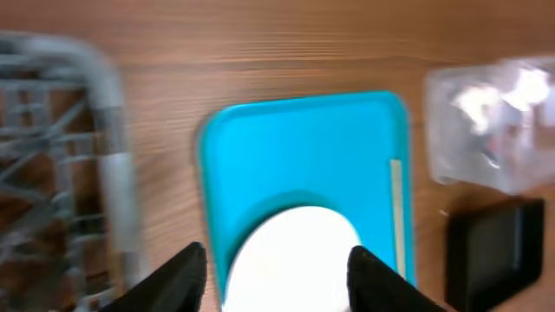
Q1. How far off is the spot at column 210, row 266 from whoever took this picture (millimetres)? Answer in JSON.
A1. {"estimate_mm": 317}

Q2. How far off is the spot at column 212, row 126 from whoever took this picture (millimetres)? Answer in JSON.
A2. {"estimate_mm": 303}

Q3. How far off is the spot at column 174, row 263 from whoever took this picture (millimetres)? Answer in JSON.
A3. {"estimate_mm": 76}

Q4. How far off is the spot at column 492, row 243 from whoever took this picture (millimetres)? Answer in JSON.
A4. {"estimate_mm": 575}

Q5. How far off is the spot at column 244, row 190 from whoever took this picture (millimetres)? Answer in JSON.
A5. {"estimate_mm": 326}

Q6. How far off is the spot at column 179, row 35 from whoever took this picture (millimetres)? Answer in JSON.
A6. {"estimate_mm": 285}

